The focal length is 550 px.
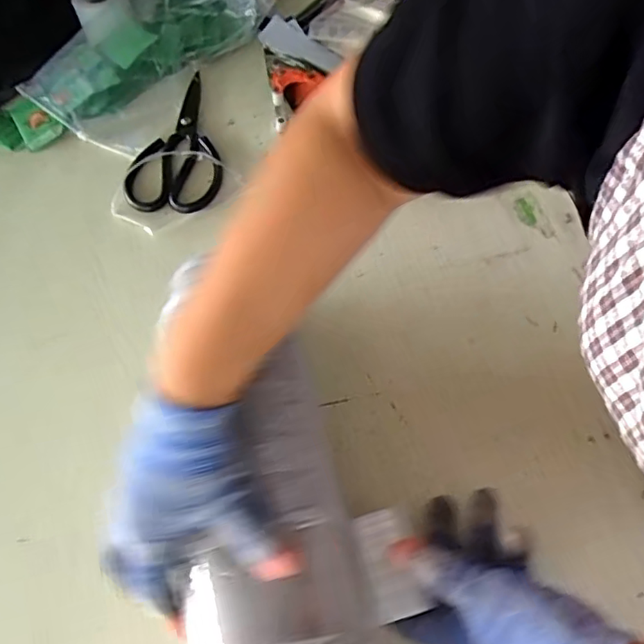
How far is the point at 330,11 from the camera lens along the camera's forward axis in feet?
2.116

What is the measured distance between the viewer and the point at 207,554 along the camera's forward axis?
32.9cm

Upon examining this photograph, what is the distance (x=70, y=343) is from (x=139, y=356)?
8.0 cm

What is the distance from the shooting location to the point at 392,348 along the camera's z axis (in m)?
0.489

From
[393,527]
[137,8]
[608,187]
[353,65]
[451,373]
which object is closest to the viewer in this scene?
[608,187]

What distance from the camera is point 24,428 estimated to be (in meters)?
0.459

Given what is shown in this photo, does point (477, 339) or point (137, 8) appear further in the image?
point (137, 8)

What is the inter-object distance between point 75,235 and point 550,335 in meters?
0.467

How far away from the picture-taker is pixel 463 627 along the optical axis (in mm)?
323

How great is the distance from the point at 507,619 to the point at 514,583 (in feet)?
0.071

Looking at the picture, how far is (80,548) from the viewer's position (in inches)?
15.94

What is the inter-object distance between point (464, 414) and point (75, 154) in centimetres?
48.4

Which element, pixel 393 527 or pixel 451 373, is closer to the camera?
pixel 393 527

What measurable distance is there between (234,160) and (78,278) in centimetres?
20.8

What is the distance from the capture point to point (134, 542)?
1.057 ft

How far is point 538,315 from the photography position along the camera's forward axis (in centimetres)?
49.9

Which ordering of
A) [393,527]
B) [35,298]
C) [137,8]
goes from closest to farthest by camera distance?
1. [393,527]
2. [35,298]
3. [137,8]

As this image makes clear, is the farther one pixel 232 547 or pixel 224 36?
pixel 224 36

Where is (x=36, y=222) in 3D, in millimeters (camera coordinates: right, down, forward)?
(-295, -102, 558)

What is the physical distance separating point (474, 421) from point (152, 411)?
0.262m

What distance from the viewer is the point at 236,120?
622 mm

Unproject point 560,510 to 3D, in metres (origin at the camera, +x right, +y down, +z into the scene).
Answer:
(0.177, 0.140, 0.422)

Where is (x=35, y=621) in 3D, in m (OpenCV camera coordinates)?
(-0.202, 0.211, 0.388)
